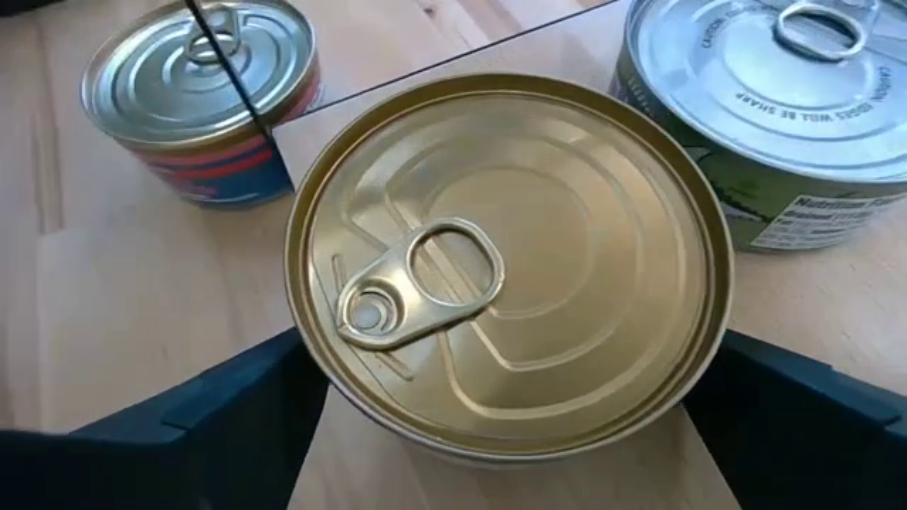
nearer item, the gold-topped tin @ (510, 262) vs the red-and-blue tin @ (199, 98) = The gold-topped tin
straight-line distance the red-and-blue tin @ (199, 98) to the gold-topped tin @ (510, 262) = 5.3 in
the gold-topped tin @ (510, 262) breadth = 3.2 in
